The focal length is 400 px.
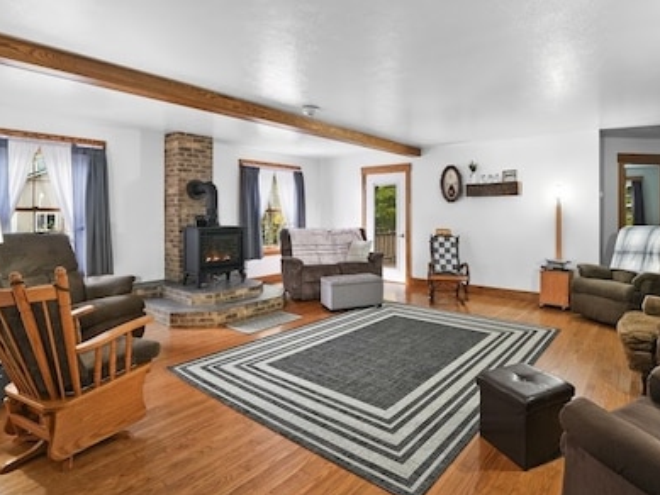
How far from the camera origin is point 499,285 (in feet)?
19.7

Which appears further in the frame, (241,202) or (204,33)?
(241,202)

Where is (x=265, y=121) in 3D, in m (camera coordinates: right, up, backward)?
(-0.64, 1.37, -4.31)

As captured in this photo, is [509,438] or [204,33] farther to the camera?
[204,33]

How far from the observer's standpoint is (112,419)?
101 inches

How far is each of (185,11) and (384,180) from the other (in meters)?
5.58

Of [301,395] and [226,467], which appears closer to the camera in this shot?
[226,467]

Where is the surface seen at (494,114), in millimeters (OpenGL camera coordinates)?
(1920, 1545, -4258)

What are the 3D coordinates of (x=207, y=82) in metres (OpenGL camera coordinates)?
(-1.00, 1.44, -3.52)

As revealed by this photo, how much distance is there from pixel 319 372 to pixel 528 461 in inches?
68.1

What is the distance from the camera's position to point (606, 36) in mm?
2184

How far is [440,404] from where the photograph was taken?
9.07 feet

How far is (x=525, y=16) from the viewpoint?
79.3 inches

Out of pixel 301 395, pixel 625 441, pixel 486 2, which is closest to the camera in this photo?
pixel 625 441

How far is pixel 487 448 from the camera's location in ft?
7.42

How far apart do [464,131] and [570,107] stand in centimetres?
156

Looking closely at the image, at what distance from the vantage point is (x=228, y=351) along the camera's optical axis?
4071mm

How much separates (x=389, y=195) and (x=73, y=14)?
5.78 m

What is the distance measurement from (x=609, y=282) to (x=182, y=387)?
14.8 ft

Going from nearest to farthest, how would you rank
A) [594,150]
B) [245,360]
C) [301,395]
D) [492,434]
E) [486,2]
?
[486,2]
[492,434]
[301,395]
[245,360]
[594,150]

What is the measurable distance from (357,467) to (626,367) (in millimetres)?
2566

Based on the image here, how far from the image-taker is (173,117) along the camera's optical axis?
5.12 m

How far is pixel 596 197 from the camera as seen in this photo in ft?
16.1
